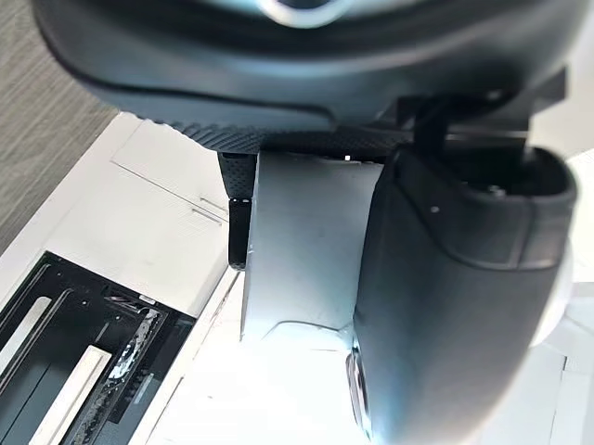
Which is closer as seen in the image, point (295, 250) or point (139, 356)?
point (295, 250)

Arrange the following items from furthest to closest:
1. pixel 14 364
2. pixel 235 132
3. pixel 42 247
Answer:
pixel 42 247 > pixel 14 364 > pixel 235 132

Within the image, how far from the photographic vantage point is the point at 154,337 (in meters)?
0.983

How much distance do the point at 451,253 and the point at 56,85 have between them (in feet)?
3.956

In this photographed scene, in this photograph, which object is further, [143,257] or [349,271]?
[143,257]

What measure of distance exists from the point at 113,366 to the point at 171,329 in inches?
8.00

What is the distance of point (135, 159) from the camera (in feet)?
3.480

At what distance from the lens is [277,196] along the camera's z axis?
0.080 metres

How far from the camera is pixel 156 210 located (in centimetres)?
105.1

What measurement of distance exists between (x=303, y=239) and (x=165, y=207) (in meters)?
1.138

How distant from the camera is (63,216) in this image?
3.174ft

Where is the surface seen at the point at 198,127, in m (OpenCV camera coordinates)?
(-0.026, -0.025, 0.063)

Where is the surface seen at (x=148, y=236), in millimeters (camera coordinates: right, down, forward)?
(-614, 6, 1029)

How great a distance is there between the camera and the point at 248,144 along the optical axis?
3.30 inches

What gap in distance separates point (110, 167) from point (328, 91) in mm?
1270

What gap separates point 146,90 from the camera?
44 millimetres

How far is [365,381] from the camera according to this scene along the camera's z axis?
6.9 cm

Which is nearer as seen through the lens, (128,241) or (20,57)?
(20,57)

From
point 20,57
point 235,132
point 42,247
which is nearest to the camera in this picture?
point 235,132

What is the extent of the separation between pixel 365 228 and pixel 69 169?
1.357 meters

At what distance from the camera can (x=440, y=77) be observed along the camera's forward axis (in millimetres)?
42

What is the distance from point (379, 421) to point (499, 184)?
0.190ft

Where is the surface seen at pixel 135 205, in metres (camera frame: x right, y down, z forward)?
(-0.667, -0.113, 1.035)
